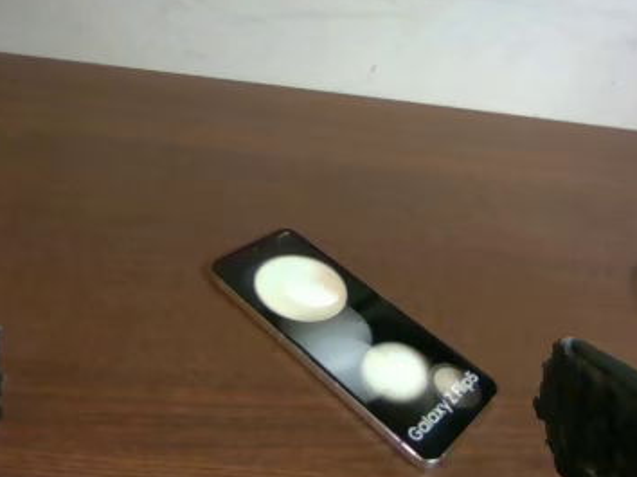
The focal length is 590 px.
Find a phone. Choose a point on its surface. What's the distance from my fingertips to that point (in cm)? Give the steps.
Where the fingertips would meet: at (276, 367), depth ≈ 9.5 cm
Phone: at (414, 389), depth ≈ 30.3 cm
Ahead = object depth − fingertip depth = 30.3 − 9.5 = 20.8 cm
Right of the fingertips ≈ 7.0 cm
Down from the fingertips ≈ 8.6 cm
Total distance = √(ahead² + right² + down²) = √(20.8² + 7.0² + 8.6²) = 23.6 cm
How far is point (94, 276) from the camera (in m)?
0.345
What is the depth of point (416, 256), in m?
0.405
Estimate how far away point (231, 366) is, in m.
0.304
